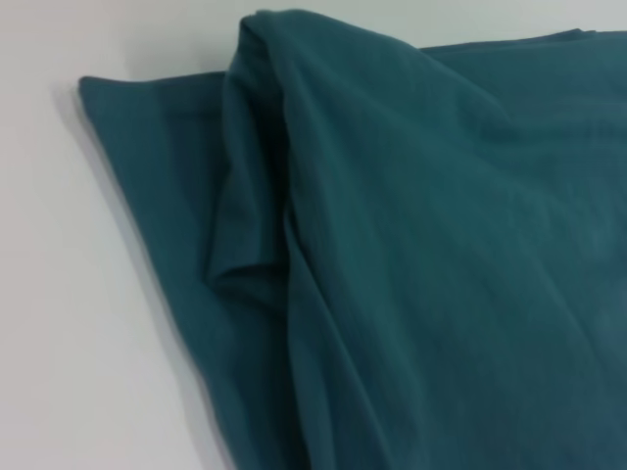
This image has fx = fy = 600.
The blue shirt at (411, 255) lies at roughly 29.6 centimeters from the camera.
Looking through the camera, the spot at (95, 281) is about 24.1 centimeters away.
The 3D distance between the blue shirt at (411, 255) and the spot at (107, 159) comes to 15.0 centimeters.
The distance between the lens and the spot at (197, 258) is 26.3 centimeters.
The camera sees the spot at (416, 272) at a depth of 29.2 centimeters.
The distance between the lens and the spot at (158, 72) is 30.3 centimeters.
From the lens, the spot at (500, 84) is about 38.5 centimeters away.
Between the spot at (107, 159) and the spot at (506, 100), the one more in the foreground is the spot at (107, 159).
